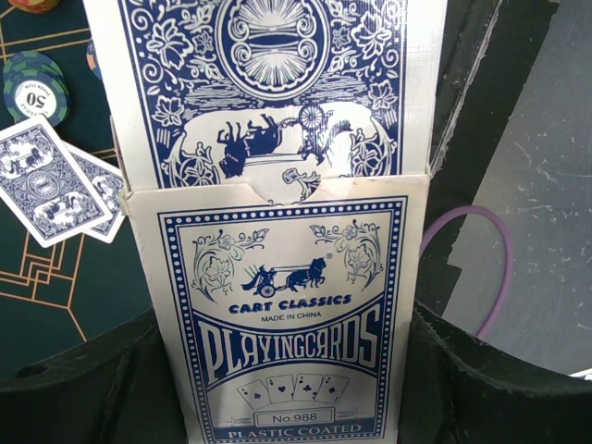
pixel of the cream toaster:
not visible
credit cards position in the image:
not in frame
blue-and-white playing card box pixel:
(x=284, y=315)
the cards at pixel (x=289, y=92) camera range:
7.8 centimeters
